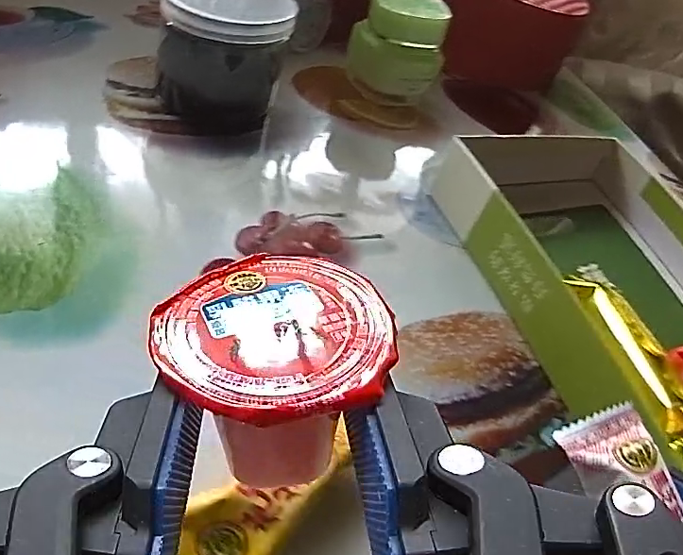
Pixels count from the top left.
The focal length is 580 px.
straight-line distance the point at column 355, row 153 to the point at column 31, row 520 (inches) = 10
the point at column 389, row 479 depth (inches) = 3
the point at column 31, row 520 compared to the point at column 318, row 75, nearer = point at column 31, row 520
distance between the point at column 389, row 479 and the point at column 54, row 327 (inches) = 6
the point at column 285, row 223 depth value (inches) = 10
closer to camera (the point at column 13, row 0 vs the point at column 54, row 327) = point at column 54, row 327
the point at column 318, row 75 to the point at column 13, row 0 dist (inches) = 9
